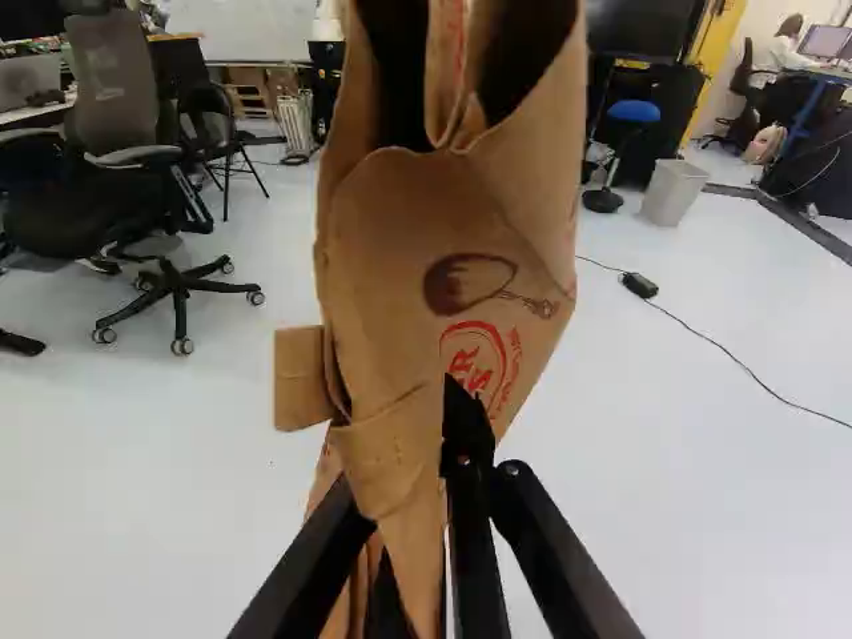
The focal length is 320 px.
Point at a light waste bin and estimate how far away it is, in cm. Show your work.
Pixel: (679, 180)
Endpoints: (651, 182), (691, 203)
Span in the image = √((691 − 651)² + (203 − 182)²) = 45 px
Physical span ≈ 31.7 cm
Depth = focal length × physical span / span in the image = 320 × 31.7 / 45 = 225.4 cm
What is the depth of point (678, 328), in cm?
152.7
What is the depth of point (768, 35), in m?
3.394
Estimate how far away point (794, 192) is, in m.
2.748
